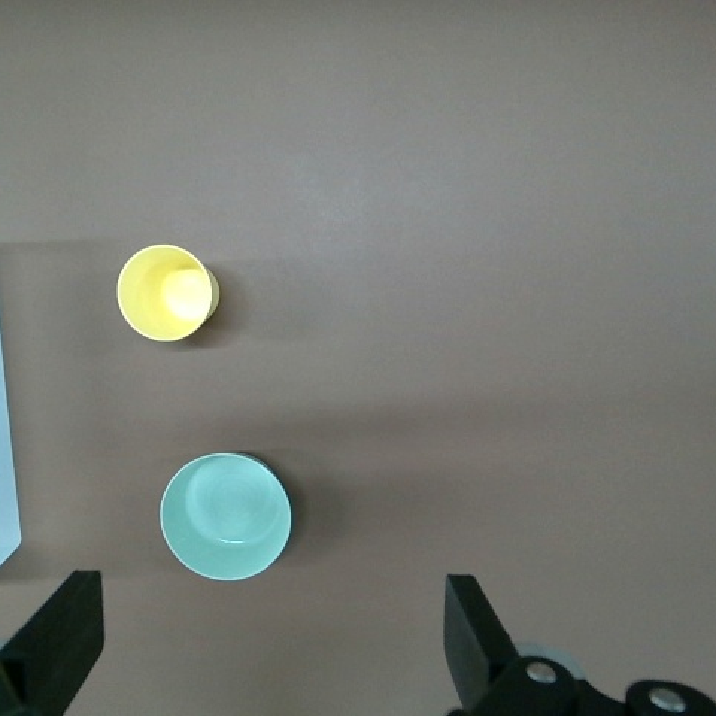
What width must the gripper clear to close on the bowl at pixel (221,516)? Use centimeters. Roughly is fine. roughly 12 cm
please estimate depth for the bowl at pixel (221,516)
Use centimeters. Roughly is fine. Approximately 57 cm.
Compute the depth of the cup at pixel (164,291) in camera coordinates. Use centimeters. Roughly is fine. 53 cm or so.
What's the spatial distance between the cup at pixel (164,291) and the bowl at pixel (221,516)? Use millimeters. 227 mm
